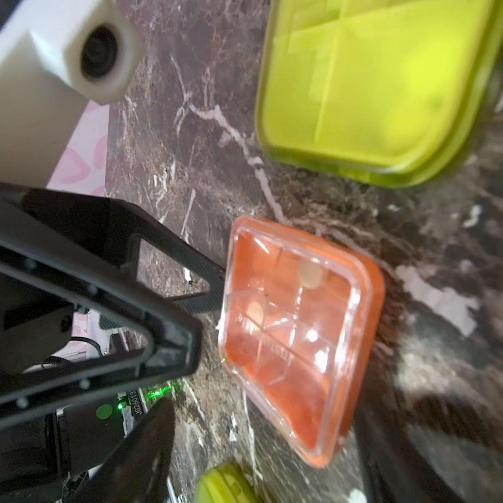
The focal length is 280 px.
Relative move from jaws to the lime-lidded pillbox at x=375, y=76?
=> 26 mm to the right, 93 mm up, 15 mm forward.
